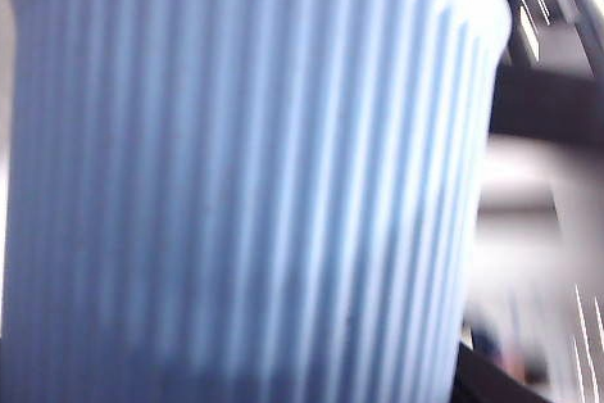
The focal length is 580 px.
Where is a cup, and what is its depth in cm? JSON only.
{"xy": [245, 218], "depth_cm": 6.2}
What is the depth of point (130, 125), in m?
0.06
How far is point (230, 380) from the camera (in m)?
0.06
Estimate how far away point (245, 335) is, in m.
0.06
